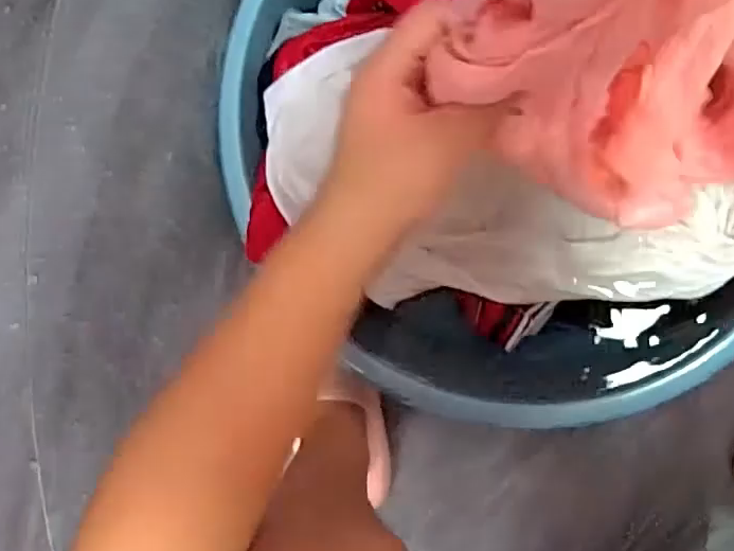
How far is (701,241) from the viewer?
15.40 inches

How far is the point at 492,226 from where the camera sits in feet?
1.40

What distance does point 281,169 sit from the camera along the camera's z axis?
1.469 ft

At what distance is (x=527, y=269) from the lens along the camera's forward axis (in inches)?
17.20

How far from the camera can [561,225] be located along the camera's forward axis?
0.41 m

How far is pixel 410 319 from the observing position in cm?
47.8

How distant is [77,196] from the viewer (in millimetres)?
336

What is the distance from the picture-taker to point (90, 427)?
375mm

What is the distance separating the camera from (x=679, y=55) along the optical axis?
198 mm
